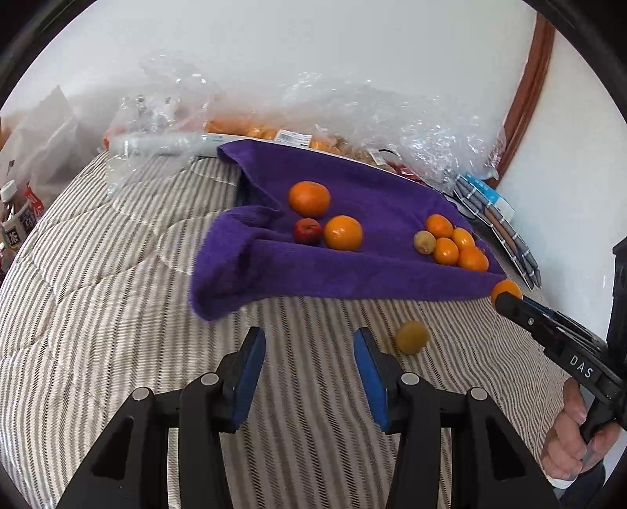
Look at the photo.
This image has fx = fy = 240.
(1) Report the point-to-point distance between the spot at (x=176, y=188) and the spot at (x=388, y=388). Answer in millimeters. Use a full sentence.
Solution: The distance from the spot at (x=176, y=188) to the spot at (x=388, y=388) is 260 millimeters.
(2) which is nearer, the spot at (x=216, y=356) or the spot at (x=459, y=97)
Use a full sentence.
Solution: Of the spot at (x=216, y=356) and the spot at (x=459, y=97), the one in front from the camera's view is the spot at (x=216, y=356).
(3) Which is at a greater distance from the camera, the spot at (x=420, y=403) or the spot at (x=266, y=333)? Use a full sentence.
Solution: Of the spot at (x=420, y=403) and the spot at (x=266, y=333), the one farther from the camera is the spot at (x=266, y=333).
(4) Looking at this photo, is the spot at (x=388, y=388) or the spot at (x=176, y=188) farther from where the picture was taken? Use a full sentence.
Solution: Between the spot at (x=388, y=388) and the spot at (x=176, y=188), the greater distance from the camera belongs to the spot at (x=176, y=188).
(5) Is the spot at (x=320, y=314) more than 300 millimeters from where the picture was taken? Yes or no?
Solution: No
